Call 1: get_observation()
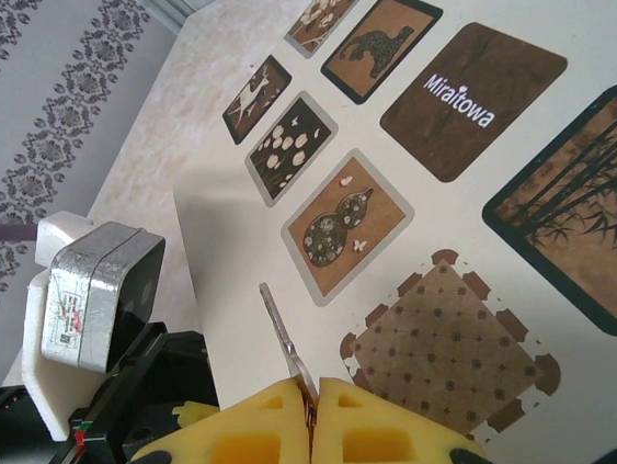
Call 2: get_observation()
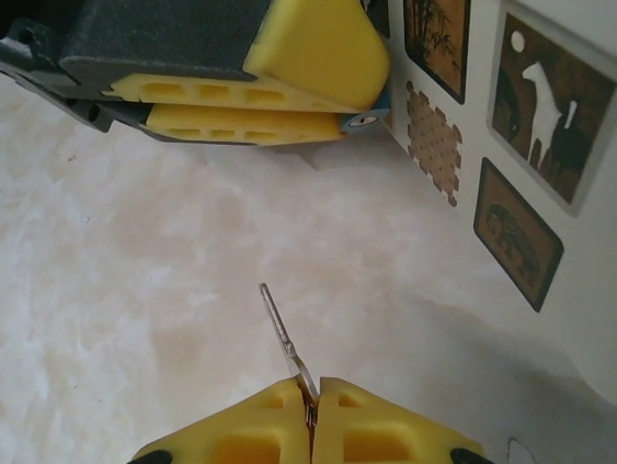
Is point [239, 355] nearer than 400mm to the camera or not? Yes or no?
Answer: yes
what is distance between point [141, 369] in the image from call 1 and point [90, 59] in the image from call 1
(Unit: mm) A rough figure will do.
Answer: The distance from point [141, 369] in the image from call 1 to point [90, 59] in the image from call 1 is 636mm.
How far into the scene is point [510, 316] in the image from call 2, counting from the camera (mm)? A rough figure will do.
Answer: Point [510, 316] in the image from call 2 sits 144mm from the camera.
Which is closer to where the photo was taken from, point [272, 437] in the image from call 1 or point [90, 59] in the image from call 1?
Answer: When point [272, 437] in the image from call 1 and point [90, 59] in the image from call 1 are compared by distance to the camera, the closer is point [272, 437] in the image from call 1.
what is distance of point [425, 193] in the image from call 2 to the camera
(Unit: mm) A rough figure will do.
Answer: The camera sees point [425, 193] in the image from call 2 at a depth of 178mm.
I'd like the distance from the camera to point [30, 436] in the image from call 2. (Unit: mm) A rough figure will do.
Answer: The estimated depth of point [30, 436] in the image from call 2 from the camera is 178mm.
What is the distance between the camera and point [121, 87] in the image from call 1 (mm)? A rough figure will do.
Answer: The distance from the camera to point [121, 87] in the image from call 1 comes out to 692mm.
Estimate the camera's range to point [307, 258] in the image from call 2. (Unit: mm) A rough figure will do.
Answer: From where the picture was taken, point [307, 258] in the image from call 2 is about 180mm away.
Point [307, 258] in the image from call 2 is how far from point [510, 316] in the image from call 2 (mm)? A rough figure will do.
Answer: Point [510, 316] in the image from call 2 and point [307, 258] in the image from call 2 are 79mm apart.
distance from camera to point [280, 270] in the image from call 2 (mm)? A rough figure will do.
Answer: The distance from the camera to point [280, 270] in the image from call 2 is 181mm.
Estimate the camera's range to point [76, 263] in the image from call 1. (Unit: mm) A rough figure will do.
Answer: Along the camera's viewing axis, point [76, 263] in the image from call 1 is 142mm out.
